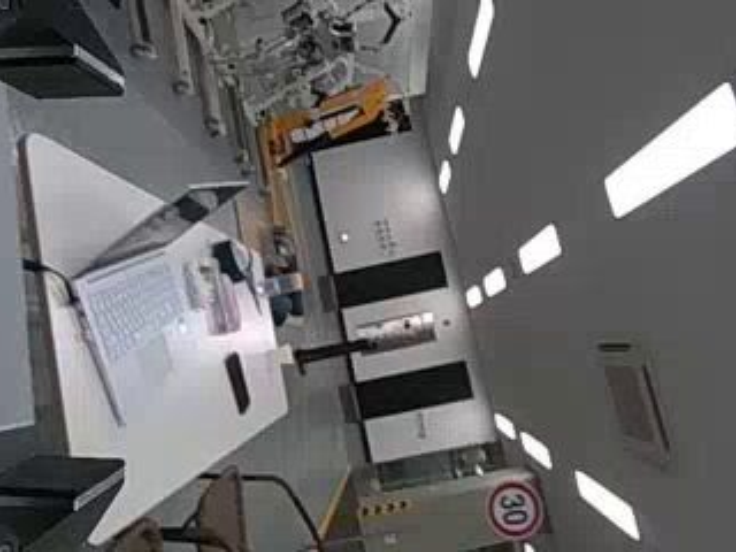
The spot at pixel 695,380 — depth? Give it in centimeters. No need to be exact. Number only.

276

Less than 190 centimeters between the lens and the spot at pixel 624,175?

No

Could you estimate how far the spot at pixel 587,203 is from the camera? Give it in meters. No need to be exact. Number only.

3.64

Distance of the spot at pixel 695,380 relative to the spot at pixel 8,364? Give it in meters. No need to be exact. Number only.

3.23

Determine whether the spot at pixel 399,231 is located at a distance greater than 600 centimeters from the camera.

Yes

